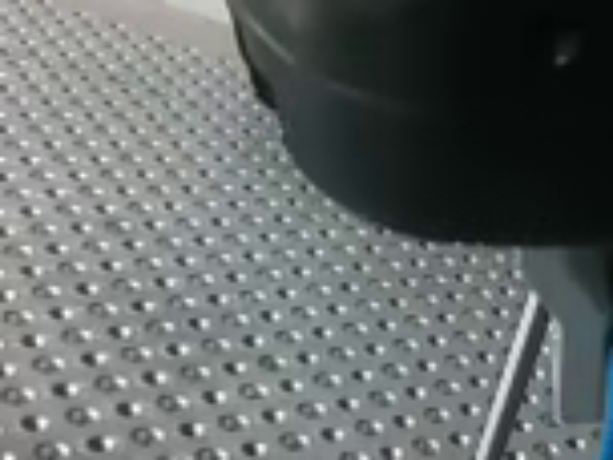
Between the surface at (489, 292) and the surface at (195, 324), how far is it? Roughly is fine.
~0.13 metres.
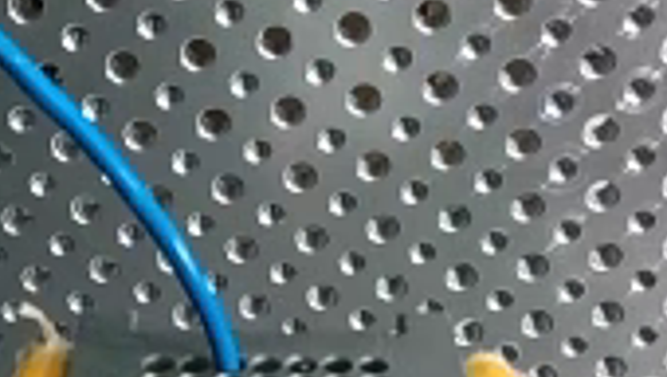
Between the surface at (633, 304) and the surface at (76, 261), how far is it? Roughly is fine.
~0.16 metres.
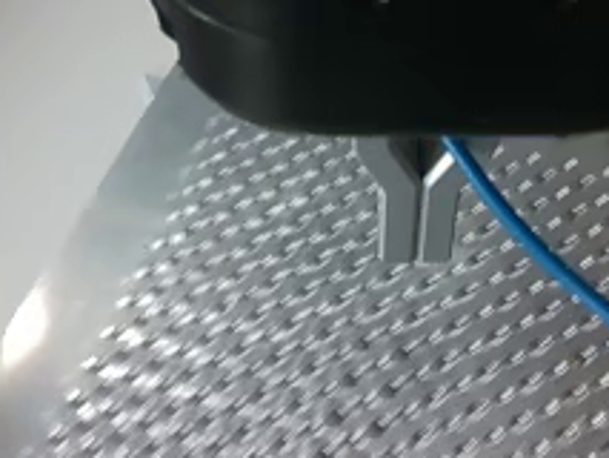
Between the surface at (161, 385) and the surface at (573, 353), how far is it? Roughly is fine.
~0.20 metres.
